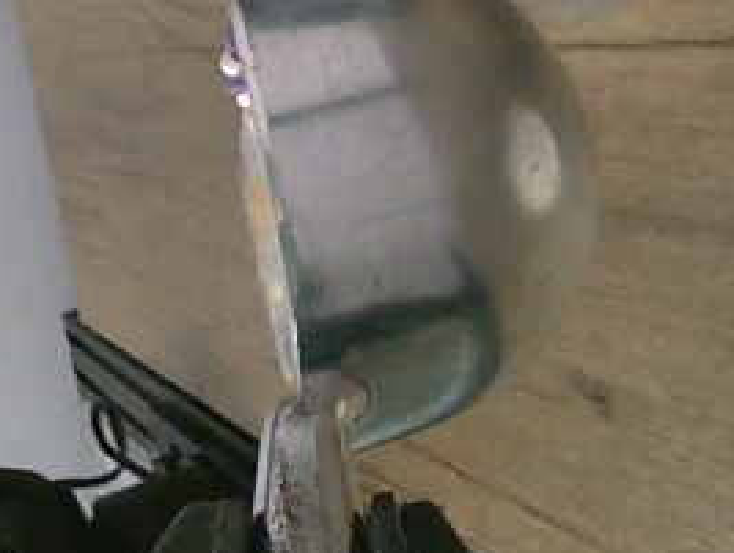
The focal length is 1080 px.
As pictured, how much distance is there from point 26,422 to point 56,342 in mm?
64

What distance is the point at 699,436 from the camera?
0.257 metres

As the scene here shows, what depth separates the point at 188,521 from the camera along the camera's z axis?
8.6 centimetres

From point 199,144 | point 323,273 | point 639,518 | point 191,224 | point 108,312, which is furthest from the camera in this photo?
point 108,312

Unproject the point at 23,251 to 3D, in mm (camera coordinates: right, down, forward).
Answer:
(-254, -18, 778)

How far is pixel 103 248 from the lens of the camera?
653 millimetres

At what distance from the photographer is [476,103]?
0.344 feet

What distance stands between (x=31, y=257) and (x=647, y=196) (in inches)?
24.34

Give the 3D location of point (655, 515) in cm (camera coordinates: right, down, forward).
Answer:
(7.1, 5.9, 27.9)

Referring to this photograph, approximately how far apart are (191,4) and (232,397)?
192mm

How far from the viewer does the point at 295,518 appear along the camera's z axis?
8.8cm

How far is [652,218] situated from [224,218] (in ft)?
0.849

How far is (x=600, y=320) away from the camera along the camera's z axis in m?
0.274

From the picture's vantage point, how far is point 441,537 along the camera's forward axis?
3.27 inches

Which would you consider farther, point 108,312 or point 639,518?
point 108,312

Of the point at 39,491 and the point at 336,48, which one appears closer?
the point at 336,48

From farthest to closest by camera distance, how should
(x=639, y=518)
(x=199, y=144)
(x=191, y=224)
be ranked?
1. (x=191, y=224)
2. (x=199, y=144)
3. (x=639, y=518)

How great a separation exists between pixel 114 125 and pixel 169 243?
3.14 inches

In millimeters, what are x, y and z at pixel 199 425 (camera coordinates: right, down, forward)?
(-88, 76, 562)

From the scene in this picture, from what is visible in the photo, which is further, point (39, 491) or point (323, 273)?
point (39, 491)

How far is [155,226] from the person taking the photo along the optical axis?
21.92 inches

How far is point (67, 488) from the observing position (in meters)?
0.521

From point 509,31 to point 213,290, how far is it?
15.98 inches
